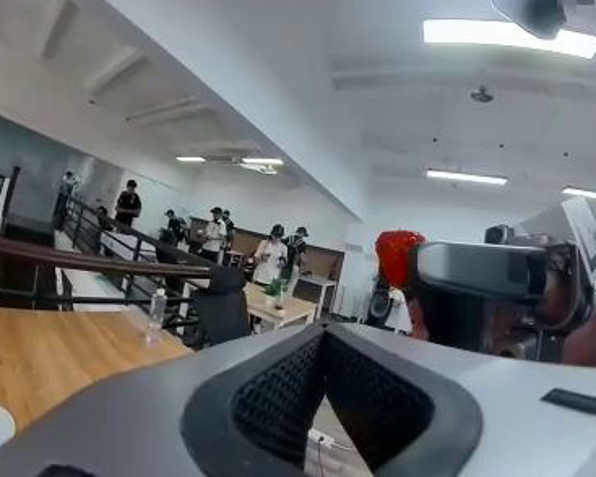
measured depth of pixel (310,99) = 207cm.
further back: pixel (322,247) or pixel (384,18) = Pixel (322,247).
pixel (345,65) depth value = 214cm.
pixel (419,65)/pixel (259,193) closer to camera = Pixel (419,65).
pixel (224,174) depth value = 557cm.
pixel (310,99)–pixel (322,247) distance = 292cm.
